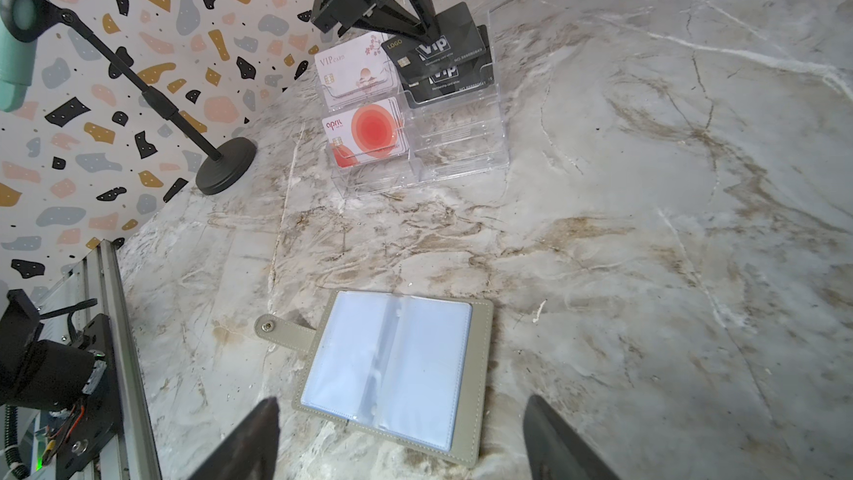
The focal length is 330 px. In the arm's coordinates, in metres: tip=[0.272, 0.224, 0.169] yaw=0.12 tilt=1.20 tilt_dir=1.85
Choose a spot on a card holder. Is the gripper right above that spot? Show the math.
Card holder: pixel (396, 373)
Spot straight below the gripper: (493, 476)
Offset right in the picture ≈ -0.062 m
Offset up in the picture ≈ 0.062 m
Picture right, in the arm's axes = (cos(yaw), sin(yaw)) = (cos(0.12), sin(0.12)) = (0.993, 0.120)
Picture up, in the arm's axes = (-sin(yaw), cos(yaw)) = (-0.120, 0.993)
Move = offset right × picture right + offset up × picture up = -0.062 × (0.993, 0.120) + 0.062 × (-0.120, 0.993) = (-0.069, 0.054) m
Target = tip + move = (0.272, 0.224) + (-0.069, 0.054) = (0.203, 0.278) m
Length of the move = √((-0.069)² + 0.054²) = 0.088 m
Lined up (within 0.02 m)? 0.088 ≥ 0.02, so no
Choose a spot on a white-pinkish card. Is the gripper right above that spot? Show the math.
White-pinkish card: pixel (352, 69)
Spot straight below the gripper: (493, 476)
Offset right in the picture ≈ -0.078 m
Offset up in the picture ≈ 0.339 m
Picture right, in the arm's axes = (cos(yaw), sin(yaw)) = (cos(0.12), sin(0.12)) = (0.993, 0.120)
Picture up, in the arm's axes = (-sin(yaw), cos(yaw)) = (-0.120, 0.993)
Move = offset right × picture right + offset up × picture up = -0.078 × (0.993, 0.120) + 0.339 × (-0.120, 0.993) = (-0.118, 0.327) m
Target = tip + move = (0.272, 0.224) + (-0.118, 0.327) = (0.154, 0.551) m
Length of the move = √((-0.118)² + 0.327²) = 0.348 m
Lined up (within 0.02 m)? 0.348 ≥ 0.02, so no
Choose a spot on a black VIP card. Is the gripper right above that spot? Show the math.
Black VIP card: pixel (438, 46)
Spot straight below the gripper: (493, 476)
Offset right in the picture ≈ 0.021 m, after correcting for the viewing angle (in raw pixels, the point is left of the landing spot)
Offset up in the picture ≈ 0.291 m
Picture right, in the arm's axes = (cos(yaw), sin(yaw)) = (cos(0.12), sin(0.12)) = (0.993, 0.120)
Picture up, in the arm's axes = (-sin(yaw), cos(yaw)) = (-0.120, 0.993)
Move = offset right × picture right + offset up × picture up = 0.021 × (0.993, 0.120) + 0.291 × (-0.120, 0.993) = (-0.014, 0.291) m
Target = tip + move = (0.272, 0.224) + (-0.014, 0.291) = (0.258, 0.515) m
Length of the move = √((-0.014)² + 0.291²) = 0.291 m
Lined up (within 0.02 m)? 0.291 ≥ 0.02, so no
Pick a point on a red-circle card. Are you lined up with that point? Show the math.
Red-circle card: pixel (370, 133)
Spot straight below the gripper: (493, 476)
Offset right in the picture ≈ -0.074 m
Offset up in the picture ≈ 0.287 m
Picture right, in the arm's axes = (cos(yaw), sin(yaw)) = (cos(0.12), sin(0.12)) = (0.993, 0.120)
Picture up, in the arm's axes = (-sin(yaw), cos(yaw)) = (-0.120, 0.993)
Move = offset right × picture right + offset up × picture up = -0.074 × (0.993, 0.120) + 0.287 × (-0.120, 0.993) = (-0.108, 0.276) m
Target = tip + move = (0.272, 0.224) + (-0.108, 0.276) = (0.164, 0.500) m
Length of the move = √((-0.108)² + 0.276²) = 0.296 m
Lined up (within 0.02 m)? 0.296 ≥ 0.02, so no
